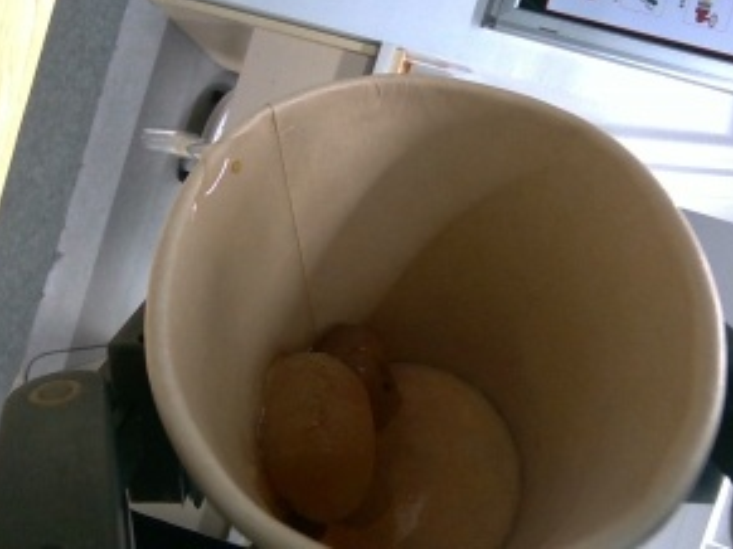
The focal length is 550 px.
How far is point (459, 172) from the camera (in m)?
0.10
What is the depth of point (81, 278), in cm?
159.6
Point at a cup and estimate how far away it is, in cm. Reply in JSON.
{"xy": [414, 205], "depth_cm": 11.4}
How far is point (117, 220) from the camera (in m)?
1.69
